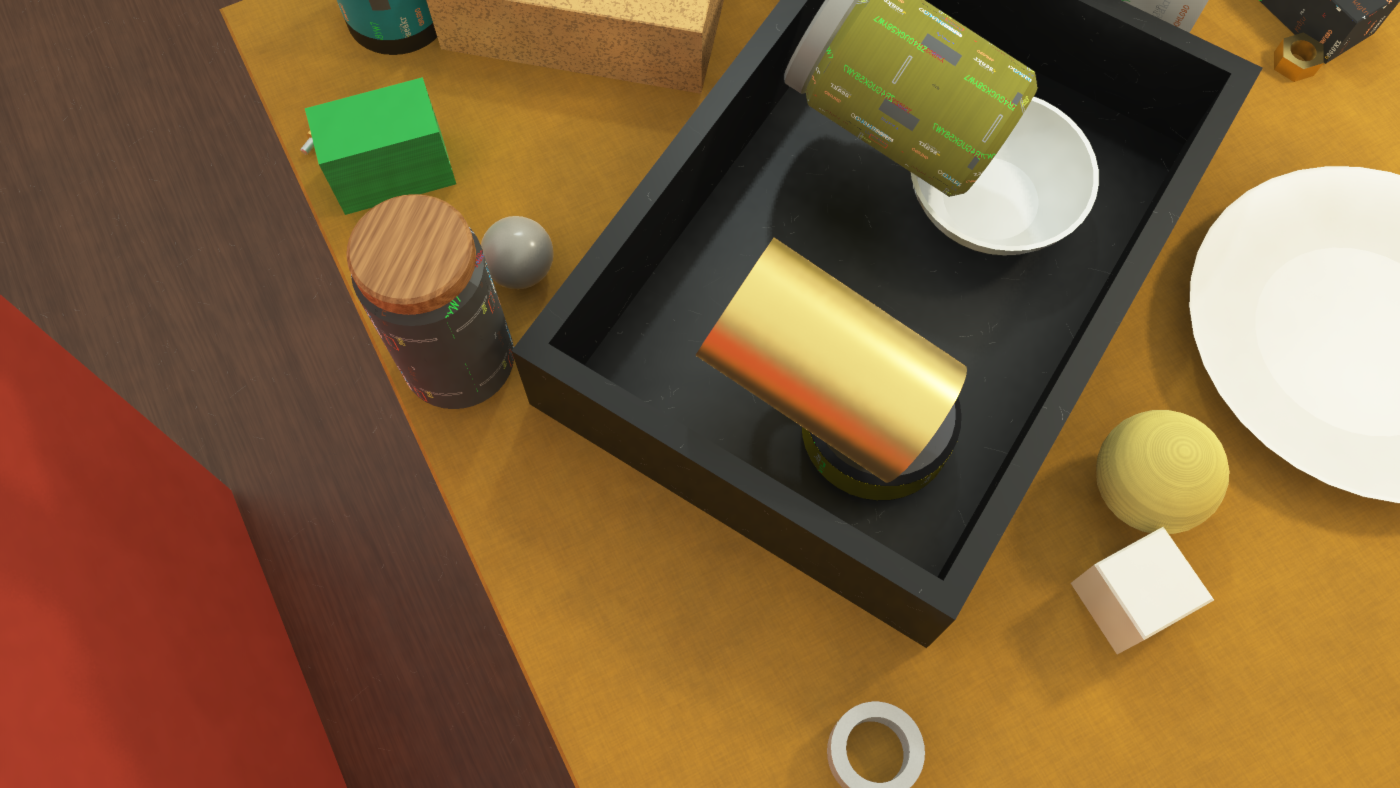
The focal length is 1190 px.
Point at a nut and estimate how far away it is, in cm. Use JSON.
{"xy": [1301, 49], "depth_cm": 77.9}
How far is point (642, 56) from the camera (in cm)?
74.6
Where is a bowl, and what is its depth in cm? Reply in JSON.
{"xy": [1022, 188], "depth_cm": 73.6}
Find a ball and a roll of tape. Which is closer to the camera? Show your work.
Ball: pixel (517, 252), depth ≈ 67.9 cm
Roll of tape: pixel (894, 723), depth ≈ 60.4 cm
Depths: 60.4 < 67.9
Closer: roll of tape
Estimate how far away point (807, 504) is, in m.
0.588
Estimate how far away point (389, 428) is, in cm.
144.6
